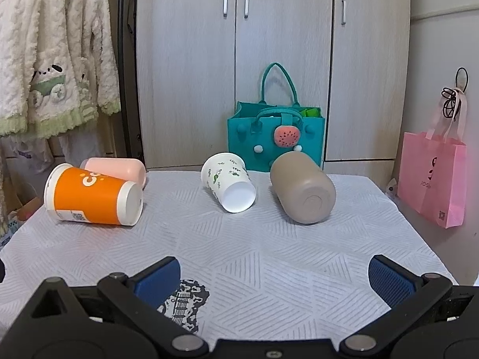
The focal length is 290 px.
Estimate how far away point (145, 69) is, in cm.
89.0
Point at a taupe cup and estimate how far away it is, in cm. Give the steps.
Pixel: (306, 193)
Endpoints: (278, 199), (326, 175)
Size in the image = √((326 − 278)² + (199 − 175)²) = 54 px
Actual size ≈ 7.1 cm
Depth = focal length × actual size / size in the image = 290 × 7.1 / 54 = 38.1 cm
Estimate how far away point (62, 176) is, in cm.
33.4
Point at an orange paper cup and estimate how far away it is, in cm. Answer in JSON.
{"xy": [77, 195], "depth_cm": 32.9}
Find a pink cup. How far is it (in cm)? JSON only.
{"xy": [132, 170], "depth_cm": 43.3}
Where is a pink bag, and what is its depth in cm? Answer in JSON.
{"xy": [433, 168], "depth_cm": 85.1}
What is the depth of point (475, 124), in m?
0.71
